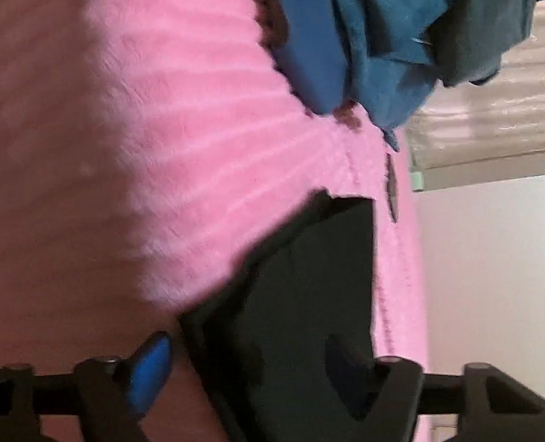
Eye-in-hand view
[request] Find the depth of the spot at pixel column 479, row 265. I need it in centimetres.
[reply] 141.4
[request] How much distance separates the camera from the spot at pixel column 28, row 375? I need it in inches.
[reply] 3.0
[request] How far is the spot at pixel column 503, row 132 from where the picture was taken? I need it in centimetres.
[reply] 178.5
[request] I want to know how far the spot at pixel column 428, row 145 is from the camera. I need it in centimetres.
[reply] 188.1
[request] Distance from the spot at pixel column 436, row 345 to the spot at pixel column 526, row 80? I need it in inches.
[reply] 55.4
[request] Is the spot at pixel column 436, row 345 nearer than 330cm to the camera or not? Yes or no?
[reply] yes
